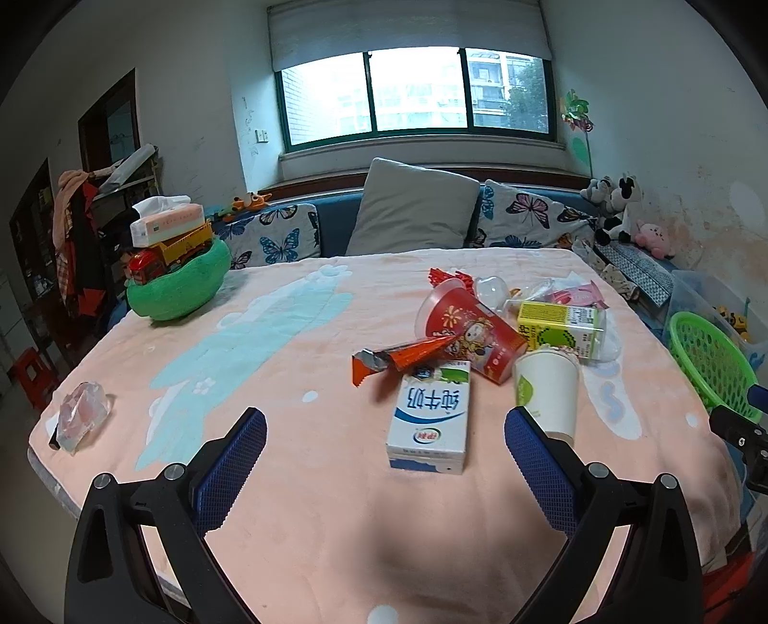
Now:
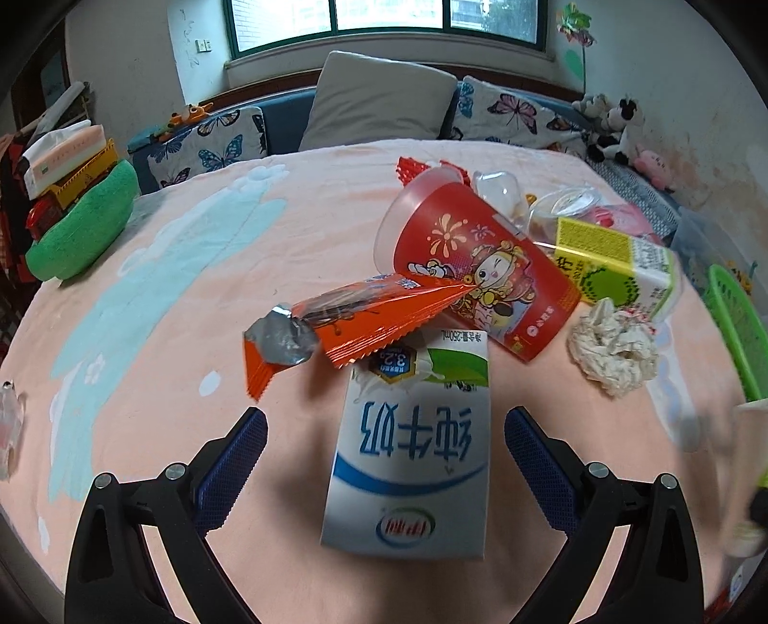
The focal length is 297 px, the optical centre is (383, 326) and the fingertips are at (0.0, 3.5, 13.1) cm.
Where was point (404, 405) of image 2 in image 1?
[428, 389]
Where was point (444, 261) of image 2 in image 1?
[450, 330]
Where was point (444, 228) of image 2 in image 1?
[450, 312]
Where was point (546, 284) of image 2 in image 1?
[502, 337]
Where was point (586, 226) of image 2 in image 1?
[538, 304]
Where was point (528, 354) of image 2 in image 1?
[496, 376]
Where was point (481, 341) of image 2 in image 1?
[466, 365]
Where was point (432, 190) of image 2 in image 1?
[445, 293]
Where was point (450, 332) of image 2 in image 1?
[451, 361]
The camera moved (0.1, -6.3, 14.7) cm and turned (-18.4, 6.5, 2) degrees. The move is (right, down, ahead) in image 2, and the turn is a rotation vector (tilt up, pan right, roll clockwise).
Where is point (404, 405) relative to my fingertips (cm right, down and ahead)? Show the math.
Same point in image 1: (428, 389)
Lens distortion: small
With the camera's turn undone = (428, 389) rotated by (18.4, -6.5, -2) degrees = (394, 291)
Parallax in y = 291 - 405 = -114 px
Pixels from centre = 291 - 326 = -35 px
Depth = (focal length * move down - pixels from centre * move ahead) / parallax = (297 * (-6.3) - (-35) * 14.7) / (-114) = (-1871.1 - (-514.5)) / (-114) = -1356.6 / (-114) = 11.9 cm
Right of the camera = (x - centre x) * depth / focal length = (404 - 383) * 11.9 / 297 = 0.8 cm
Down from the camera = (y - centre y) * depth / focal length = (405 - 326) * 11.9 / 297 = 3.2 cm
From the fingertips = (right, down, depth) - fingertips = (0.8, 3.2, 11.9) - (0.0, 3.5, 13.1) = (0.8, -0.3, -1.2) cm
Between the fingers? yes
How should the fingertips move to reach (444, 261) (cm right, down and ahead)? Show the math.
Same point in image 1: (450, 330)
Lens distortion: too large to triangulate
Estimated depth ~ 15.7 cm
Right of the camera ~ 3.4 cm
Down from the camera ~ -3.5 cm
From the fingertips = (right, down, depth) - fingertips = (3.4, -3.5, 15.7) - (0.0, 3.5, 13.1) = (3.4, -7.0, 2.6) cm
Between the fingers? no
